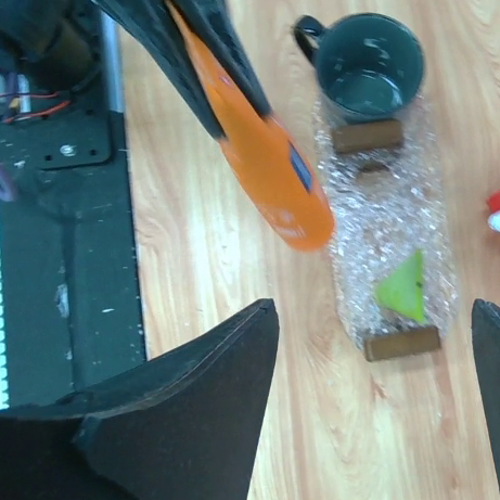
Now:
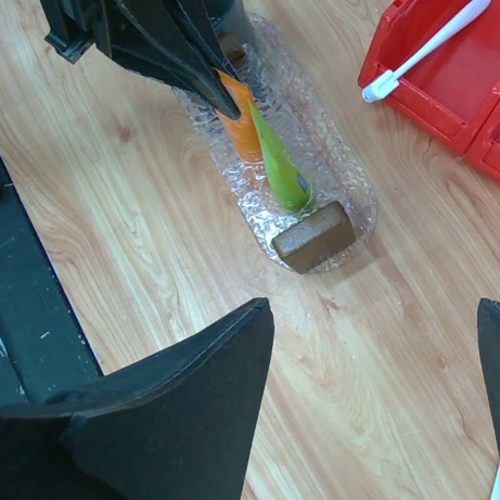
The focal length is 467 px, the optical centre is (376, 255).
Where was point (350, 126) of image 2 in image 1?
[460, 230]
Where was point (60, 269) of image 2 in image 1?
[142, 253]
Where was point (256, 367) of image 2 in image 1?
on the gripper
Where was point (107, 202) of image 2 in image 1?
[210, 206]
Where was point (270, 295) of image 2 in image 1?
[328, 360]
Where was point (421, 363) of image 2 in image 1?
[437, 477]
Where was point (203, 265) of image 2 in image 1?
[277, 305]
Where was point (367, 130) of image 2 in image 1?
[473, 241]
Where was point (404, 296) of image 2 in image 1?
[445, 410]
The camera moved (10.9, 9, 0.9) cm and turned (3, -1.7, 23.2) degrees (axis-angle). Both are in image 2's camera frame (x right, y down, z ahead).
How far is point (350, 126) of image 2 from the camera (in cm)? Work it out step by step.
In image 1: (460, 230)
Lens distortion: small
With the camera's turn undone = (460, 230) rotated by (-3, 1.7, -23.2) degrees = (462, 220)
Parallax in x = 462 − 350 = 112 px
Pixels from centre = 462 − 376 = 86 px
Depth = (focal length × move right − pixels from centre × move ahead) / parallax = (467 × 10.9 − 86 × 0.9) / 112 = (5090.3 − 77.4) / 112 = 5012.9 / 112 = 44.8 cm
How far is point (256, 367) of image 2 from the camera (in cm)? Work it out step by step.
In image 1: it moves with the camera, so can't triangulate
Depth by eye ≈ 12.9 cm
